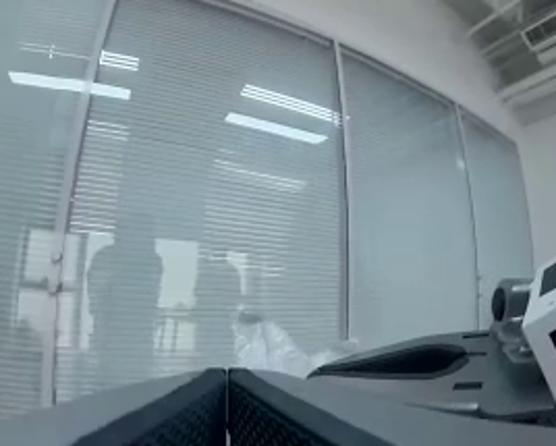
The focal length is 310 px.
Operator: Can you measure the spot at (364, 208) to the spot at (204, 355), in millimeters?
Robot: It comes to 903mm.
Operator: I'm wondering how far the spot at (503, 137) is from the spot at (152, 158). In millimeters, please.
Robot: The distance is about 2780mm.
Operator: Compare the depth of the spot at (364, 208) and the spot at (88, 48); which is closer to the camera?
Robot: The spot at (88, 48) is nearer the lens.
